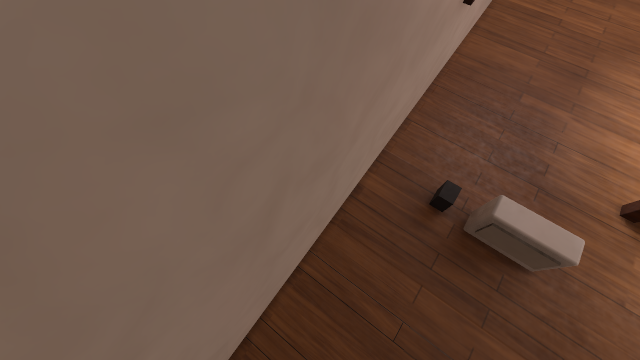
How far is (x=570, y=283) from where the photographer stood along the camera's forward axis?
1.705m

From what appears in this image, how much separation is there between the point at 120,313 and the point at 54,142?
1.152 ft

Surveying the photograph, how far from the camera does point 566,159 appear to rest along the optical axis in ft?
6.880

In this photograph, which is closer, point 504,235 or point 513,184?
point 504,235

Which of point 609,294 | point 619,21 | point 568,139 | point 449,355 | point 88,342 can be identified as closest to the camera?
point 88,342

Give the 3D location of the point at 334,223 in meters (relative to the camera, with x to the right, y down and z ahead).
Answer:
(0.107, 0.321, 1.892)

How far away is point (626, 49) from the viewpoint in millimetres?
2625

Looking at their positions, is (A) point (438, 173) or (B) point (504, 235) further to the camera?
(A) point (438, 173)

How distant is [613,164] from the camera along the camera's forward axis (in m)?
2.073

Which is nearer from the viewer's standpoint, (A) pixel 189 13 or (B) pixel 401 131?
(A) pixel 189 13

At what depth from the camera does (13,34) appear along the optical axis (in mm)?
174

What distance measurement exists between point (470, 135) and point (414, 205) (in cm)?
85.6

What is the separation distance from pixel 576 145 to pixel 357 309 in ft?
7.457

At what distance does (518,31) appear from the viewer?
9.047 ft

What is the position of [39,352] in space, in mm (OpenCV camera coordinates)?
(-371, 228, 339)

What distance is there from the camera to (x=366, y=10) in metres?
0.572

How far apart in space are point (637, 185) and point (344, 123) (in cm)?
263.8

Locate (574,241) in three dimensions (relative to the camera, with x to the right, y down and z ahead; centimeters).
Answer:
(145.5, 35.2, 146.6)

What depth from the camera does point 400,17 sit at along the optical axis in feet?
2.545

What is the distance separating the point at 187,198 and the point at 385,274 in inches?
62.99

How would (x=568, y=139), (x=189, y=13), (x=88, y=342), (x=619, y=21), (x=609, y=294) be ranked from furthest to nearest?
1. (x=619, y=21)
2. (x=568, y=139)
3. (x=609, y=294)
4. (x=88, y=342)
5. (x=189, y=13)

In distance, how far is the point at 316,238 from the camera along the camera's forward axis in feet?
5.967

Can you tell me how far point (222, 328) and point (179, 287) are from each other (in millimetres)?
616
